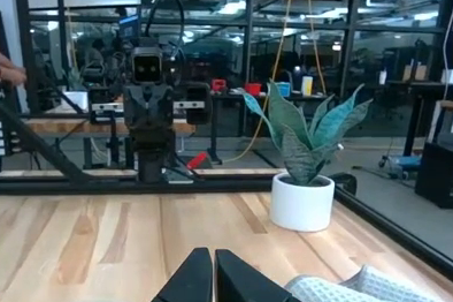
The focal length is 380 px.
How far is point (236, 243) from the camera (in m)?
0.557
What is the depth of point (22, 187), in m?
0.746
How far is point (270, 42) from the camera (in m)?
4.683
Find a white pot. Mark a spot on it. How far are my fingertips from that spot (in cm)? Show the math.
Where the fingertips would meet: at (221, 264), depth ~ 10.9 cm
White pot: at (300, 208), depth ~ 59.2 cm
Ahead = object depth - fingertip depth = 59.2 - 10.9 = 48.3 cm
Right of the fingertips ~ 17.2 cm
Down from the fingertips ~ -0.6 cm
Distance = sqrt(ahead**2 + right**2 + down**2) = sqrt(48.3**2 + 17.2**2 + (-0.6)**2) = 51.3 cm
